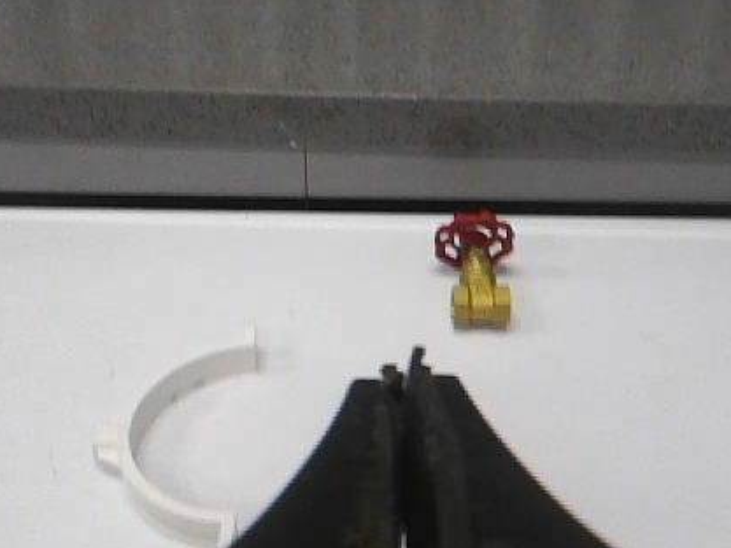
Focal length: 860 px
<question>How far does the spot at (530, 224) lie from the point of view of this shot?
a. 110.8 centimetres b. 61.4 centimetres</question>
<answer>b. 61.4 centimetres</answer>
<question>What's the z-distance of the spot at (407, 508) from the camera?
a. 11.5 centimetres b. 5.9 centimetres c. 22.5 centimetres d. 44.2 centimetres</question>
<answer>a. 11.5 centimetres</answer>
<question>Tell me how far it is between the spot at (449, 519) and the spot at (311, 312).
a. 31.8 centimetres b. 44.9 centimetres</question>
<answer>b. 44.9 centimetres</answer>
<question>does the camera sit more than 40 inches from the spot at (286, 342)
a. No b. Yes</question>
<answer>a. No</answer>
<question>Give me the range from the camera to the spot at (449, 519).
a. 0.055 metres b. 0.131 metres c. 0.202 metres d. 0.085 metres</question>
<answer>d. 0.085 metres</answer>
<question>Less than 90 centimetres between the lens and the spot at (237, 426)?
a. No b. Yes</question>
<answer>b. Yes</answer>
